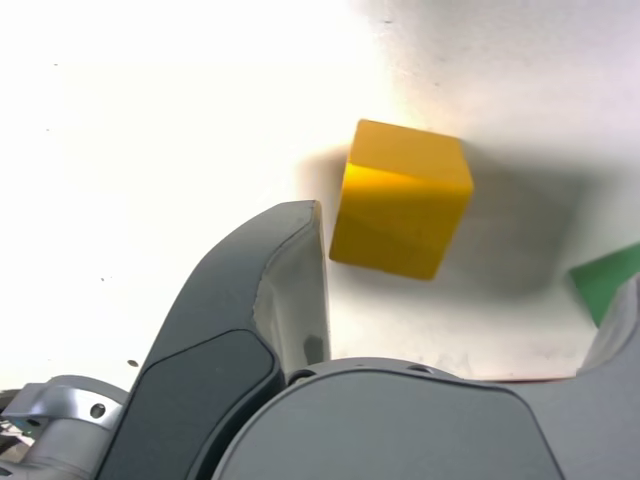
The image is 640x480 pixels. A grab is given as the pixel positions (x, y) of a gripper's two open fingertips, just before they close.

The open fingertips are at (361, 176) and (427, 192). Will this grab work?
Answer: No

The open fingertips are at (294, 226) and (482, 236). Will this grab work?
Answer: Yes

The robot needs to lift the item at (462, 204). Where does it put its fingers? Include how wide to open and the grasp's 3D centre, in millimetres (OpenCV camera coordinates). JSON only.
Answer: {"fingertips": [[317, 167], [472, 202]], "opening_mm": 63, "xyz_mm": [31, -22, 155]}

